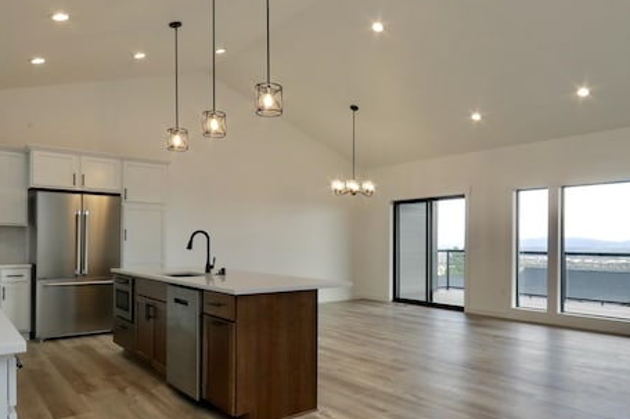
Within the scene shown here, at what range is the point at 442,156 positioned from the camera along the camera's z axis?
8236 mm

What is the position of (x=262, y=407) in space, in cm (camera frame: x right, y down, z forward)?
(-33, 127, 310)

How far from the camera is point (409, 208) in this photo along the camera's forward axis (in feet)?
29.7

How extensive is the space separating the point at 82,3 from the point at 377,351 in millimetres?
4087

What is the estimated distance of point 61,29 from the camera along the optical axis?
4505 mm

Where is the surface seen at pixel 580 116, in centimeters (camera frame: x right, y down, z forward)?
(339, -118, 597)

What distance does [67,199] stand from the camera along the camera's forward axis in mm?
6042

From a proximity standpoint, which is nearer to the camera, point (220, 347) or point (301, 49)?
point (220, 347)

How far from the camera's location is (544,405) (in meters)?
3.32

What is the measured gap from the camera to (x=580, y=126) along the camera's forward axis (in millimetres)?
6178

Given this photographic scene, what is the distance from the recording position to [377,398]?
3.57 meters

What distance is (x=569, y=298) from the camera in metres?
6.60

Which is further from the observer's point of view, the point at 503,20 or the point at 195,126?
the point at 195,126

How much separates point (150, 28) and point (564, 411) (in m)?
4.99

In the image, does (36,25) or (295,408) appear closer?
(295,408)

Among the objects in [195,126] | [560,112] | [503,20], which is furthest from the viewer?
[195,126]

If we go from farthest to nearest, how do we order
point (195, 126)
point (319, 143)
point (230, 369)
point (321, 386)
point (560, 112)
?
point (319, 143), point (195, 126), point (560, 112), point (321, 386), point (230, 369)

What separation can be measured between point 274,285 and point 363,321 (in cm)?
408

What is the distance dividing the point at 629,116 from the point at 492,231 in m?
2.51

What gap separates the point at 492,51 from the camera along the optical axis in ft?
17.6

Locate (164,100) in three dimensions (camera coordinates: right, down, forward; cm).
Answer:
(-220, -160, 753)

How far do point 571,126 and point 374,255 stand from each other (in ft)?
14.1

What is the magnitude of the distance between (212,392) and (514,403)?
7.09 feet
